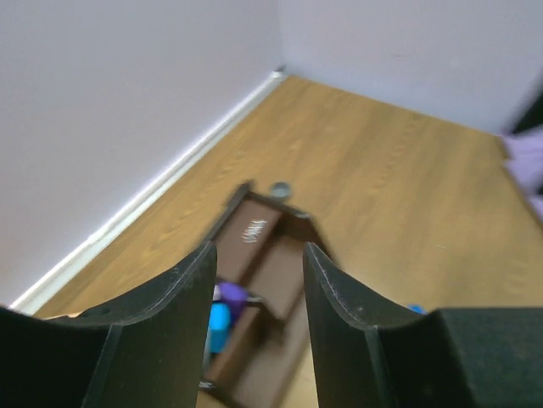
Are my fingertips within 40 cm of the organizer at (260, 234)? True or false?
true
